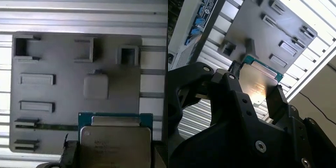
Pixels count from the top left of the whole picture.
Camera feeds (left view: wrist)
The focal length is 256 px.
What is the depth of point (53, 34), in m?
0.432
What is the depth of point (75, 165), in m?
0.137
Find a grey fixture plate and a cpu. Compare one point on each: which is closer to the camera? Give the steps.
Grey fixture plate: at (69, 89), depth ≈ 43.2 cm
Cpu: at (115, 162), depth ≈ 15.5 cm
Depths: 15.5 < 43.2
Closer to the camera: cpu
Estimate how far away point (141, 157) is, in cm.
15.5
